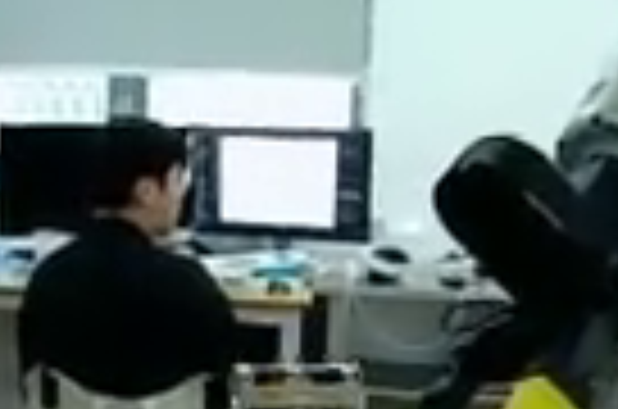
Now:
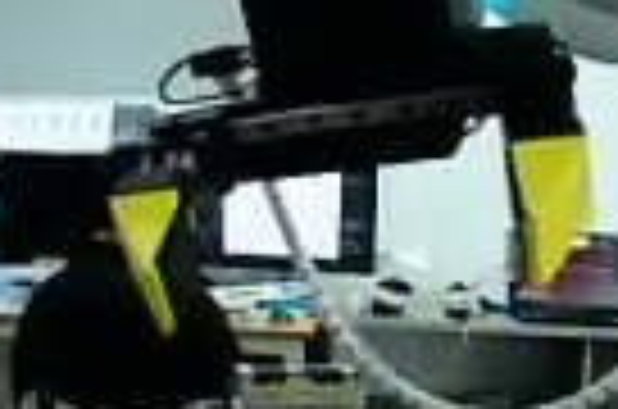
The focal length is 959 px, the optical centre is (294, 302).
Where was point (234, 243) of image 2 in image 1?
[230, 209]
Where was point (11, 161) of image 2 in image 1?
[9, 134]
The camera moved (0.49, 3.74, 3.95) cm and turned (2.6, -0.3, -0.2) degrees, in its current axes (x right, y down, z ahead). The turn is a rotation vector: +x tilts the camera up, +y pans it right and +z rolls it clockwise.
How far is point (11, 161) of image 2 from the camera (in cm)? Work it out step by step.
In image 1: (9, 134)
Lens distortion: too large to triangulate
Depth ≈ 280.2 cm
